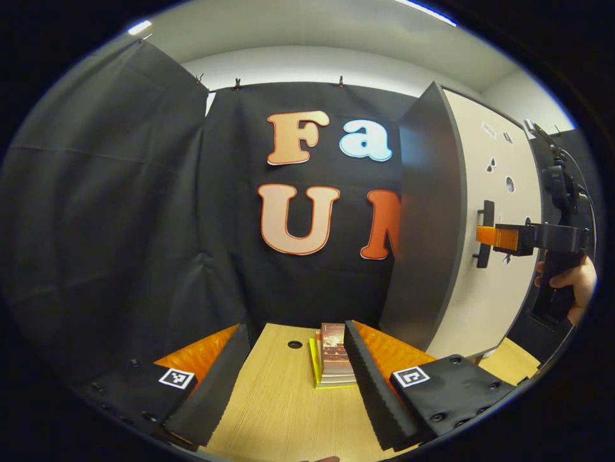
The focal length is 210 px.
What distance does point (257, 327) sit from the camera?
3.043ft

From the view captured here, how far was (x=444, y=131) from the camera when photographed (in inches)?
13.93

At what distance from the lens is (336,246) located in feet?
2.788

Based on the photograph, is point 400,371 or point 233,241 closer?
point 400,371

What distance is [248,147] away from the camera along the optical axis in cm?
85.2

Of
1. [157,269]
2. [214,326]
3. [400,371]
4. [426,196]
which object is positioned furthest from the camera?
[214,326]

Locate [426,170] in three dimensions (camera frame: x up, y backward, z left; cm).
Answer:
(19.0, -48.3, -32.9)

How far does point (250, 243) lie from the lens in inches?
35.01

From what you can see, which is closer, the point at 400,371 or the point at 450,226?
the point at 400,371

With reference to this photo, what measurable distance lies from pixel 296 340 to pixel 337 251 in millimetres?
461

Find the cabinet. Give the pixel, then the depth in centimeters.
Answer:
(430, 231), 45.9 centimeters

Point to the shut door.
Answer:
[498,212]

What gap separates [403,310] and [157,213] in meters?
0.907

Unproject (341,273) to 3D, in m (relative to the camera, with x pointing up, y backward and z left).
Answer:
(-0.200, -0.853, -0.145)

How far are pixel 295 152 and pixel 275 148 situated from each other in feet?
0.301

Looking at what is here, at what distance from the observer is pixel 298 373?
526 millimetres

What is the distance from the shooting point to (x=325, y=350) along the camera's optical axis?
1.711 ft

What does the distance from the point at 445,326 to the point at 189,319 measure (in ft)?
2.979

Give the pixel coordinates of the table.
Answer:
[277, 417]

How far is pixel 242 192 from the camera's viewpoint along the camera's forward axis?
87.5cm
